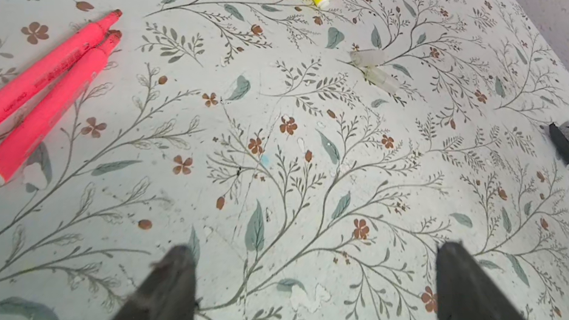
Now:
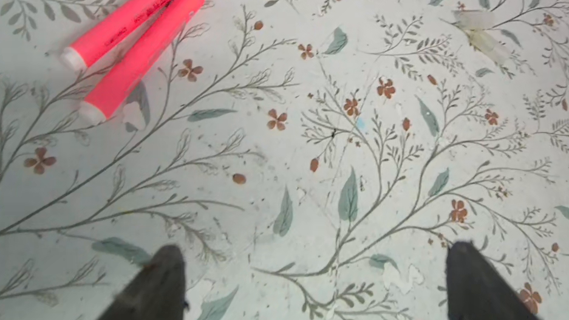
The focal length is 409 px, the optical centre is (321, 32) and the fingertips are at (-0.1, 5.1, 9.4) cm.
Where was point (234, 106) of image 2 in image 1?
[139, 157]
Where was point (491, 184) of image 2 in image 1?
[390, 201]
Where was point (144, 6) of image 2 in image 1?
[45, 71]
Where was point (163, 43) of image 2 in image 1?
[65, 104]
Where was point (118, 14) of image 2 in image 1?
[18, 81]
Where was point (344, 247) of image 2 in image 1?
[252, 276]
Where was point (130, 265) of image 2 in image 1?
out of view
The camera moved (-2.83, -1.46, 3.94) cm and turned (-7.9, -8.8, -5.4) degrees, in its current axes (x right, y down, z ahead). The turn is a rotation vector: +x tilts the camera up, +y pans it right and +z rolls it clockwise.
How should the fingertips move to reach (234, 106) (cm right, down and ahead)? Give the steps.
In image 1: (139, 157)
Lens distortion: small
Corrected for the turn = (139, 157) rotated by (7.9, 8.8, 5.4) degrees = (207, 79)
Disparity in x = 207 − 234 = -27 px
Pixels from centre = 207 − 321 = -114 px
Depth = (focal length × move right − pixels from centre × move ahead) ÷ disparity = (409 × (-2.83) − (-114) × 3.94) ÷ (-27) = (-1157.47 − (-449.16)) ÷ (-27) = -708.31 ÷ (-27) = 26.2 cm
Right of the camera ≈ -5.6 cm
Down from the camera ≈ 4.5 cm
Offset = (right, down, depth) − fingertips = (-5.6, 4.5, 26.2) − (-0.1, 5.1, 9.4) = (-5.5, -0.6, 16.8) cm
Is that point where the fingertips would close? no
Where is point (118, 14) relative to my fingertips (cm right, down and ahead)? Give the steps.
In image 1: (18, 81)
Lens distortion: small, but non-square pixels can throw off triangulation
Depth by eye ≈ 24.2 cm
Right of the camera = (x − centre x) × depth ÷ focal length = (118 − 321) × 24.2 ÷ 409 = -12.0 cm
Down from the camera = (y − centre y) × depth ÷ focal length = (14 − 32) × 24.2 ÷ 409 = -1.1 cm
Offset = (right, down, depth) − fingertips = (-12.0, -1.1, 24.2) − (-0.1, 5.1, 9.4) = (-11.9, -6.2, 14.8) cm
Is that point where the fingertips would close? no
